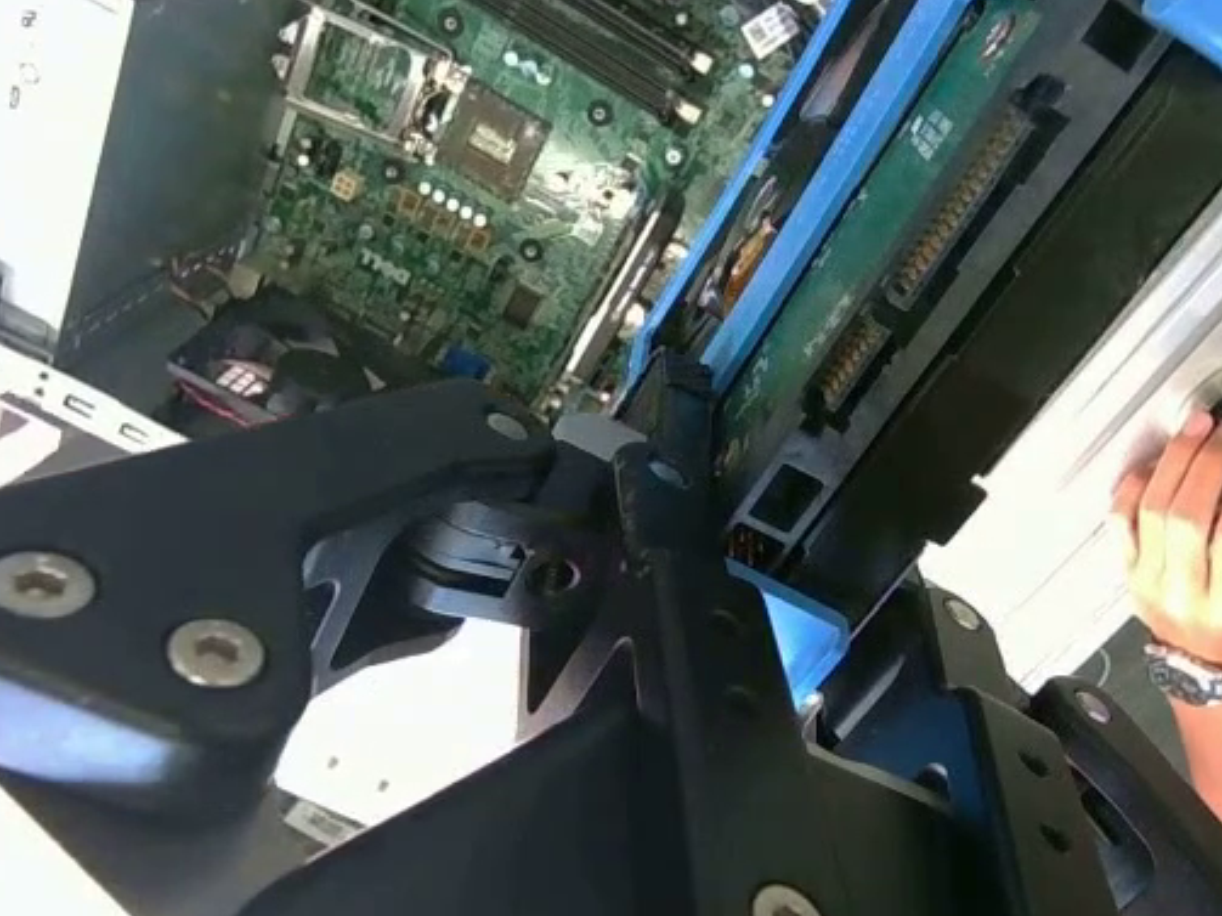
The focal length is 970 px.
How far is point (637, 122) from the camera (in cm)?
44.6
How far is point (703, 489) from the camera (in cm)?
12.4
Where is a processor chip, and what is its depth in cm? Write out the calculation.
Pixel: (496, 139)
Opposite edges: (453, 118), (533, 165)
Size in the image = sqrt((533 - 453)**2 + (165 - 118)**2) = 93 px
Real size ~ 4.2 cm
Depth = focal length * real size / size in the image = 970 * 4.2 / 93 = 43.8 cm
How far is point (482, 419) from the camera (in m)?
0.114
